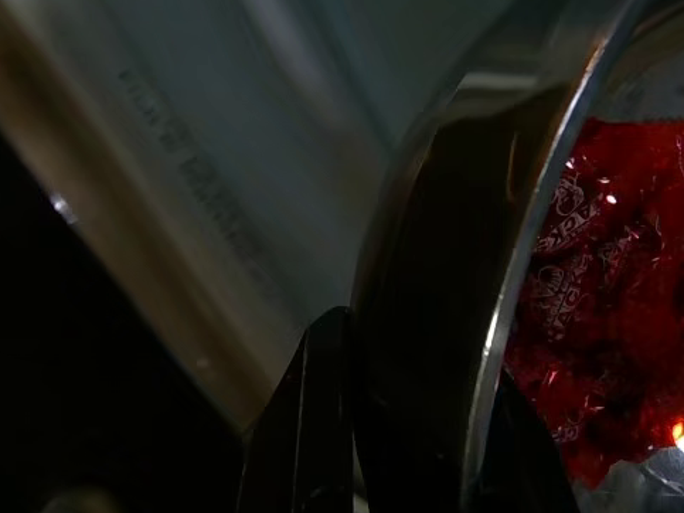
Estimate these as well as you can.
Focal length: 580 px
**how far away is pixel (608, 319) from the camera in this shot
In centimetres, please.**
It's roughly 13 centimetres from the lens.

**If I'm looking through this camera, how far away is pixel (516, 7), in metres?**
The depth is 0.08 metres.

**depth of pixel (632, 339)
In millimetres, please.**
It's roughly 134 millimetres from the lens.

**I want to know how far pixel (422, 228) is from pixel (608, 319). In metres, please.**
~0.08 metres

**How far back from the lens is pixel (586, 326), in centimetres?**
That's 13 centimetres.

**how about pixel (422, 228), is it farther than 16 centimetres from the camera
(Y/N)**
N.

